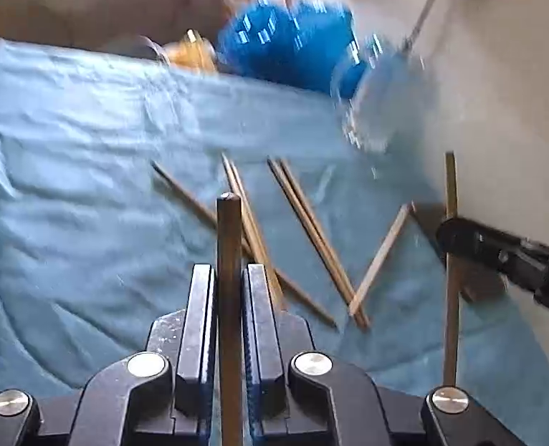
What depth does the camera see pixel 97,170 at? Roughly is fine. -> Roughly 16 in from the viewpoint.
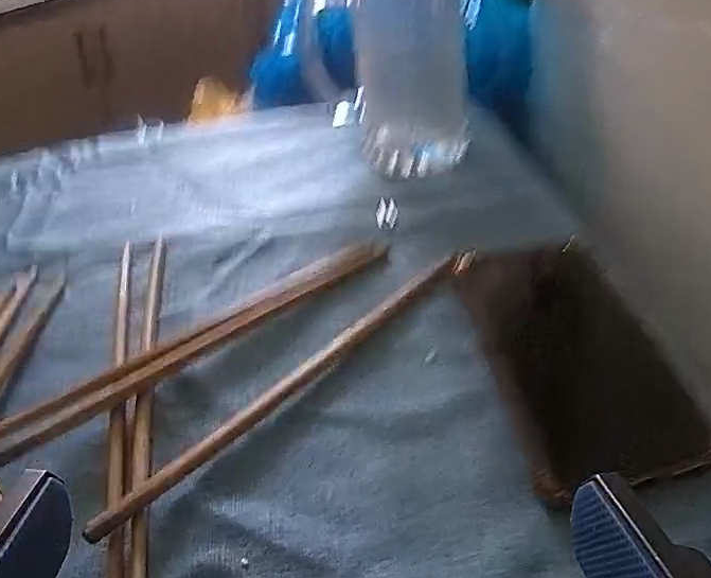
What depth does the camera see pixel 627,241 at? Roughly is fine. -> Roughly 21 in from the viewpoint.
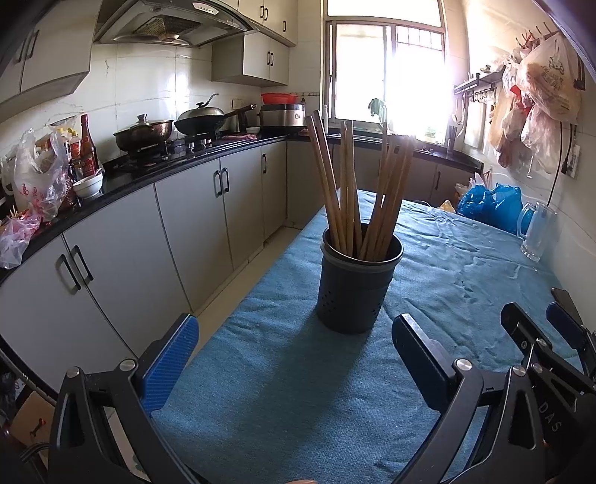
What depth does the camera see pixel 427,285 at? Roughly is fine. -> Roughly 12 in from the viewpoint.
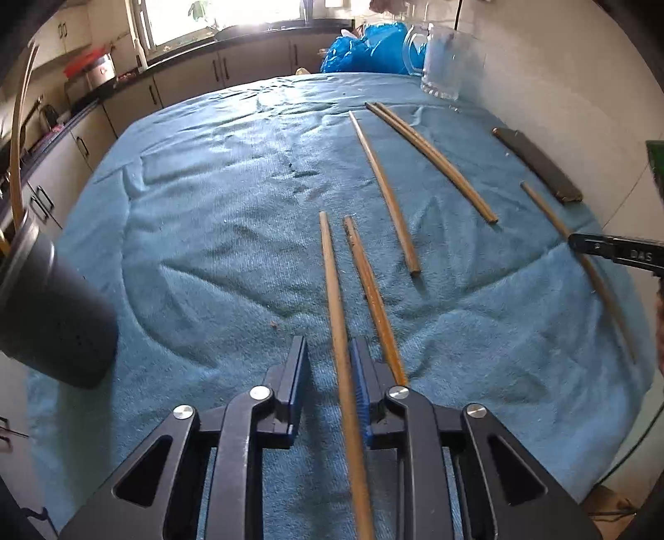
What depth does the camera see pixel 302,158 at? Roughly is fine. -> Roughly 9 in from the viewpoint.
